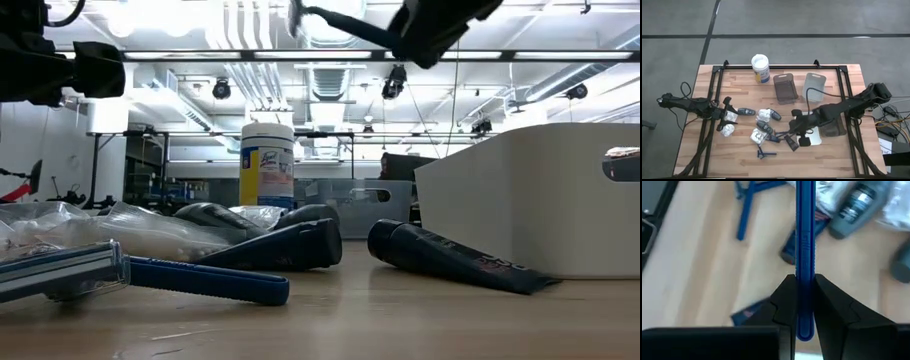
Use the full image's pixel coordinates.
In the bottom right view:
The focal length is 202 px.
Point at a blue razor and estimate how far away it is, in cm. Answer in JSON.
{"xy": [804, 234], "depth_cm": 9.9}
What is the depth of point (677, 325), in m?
0.25
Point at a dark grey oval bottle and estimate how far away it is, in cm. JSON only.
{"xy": [859, 200], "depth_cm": 25.6}
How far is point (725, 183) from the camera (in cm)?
31.8
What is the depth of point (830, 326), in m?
0.07
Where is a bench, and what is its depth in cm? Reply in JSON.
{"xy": [692, 266], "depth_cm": 27.6}
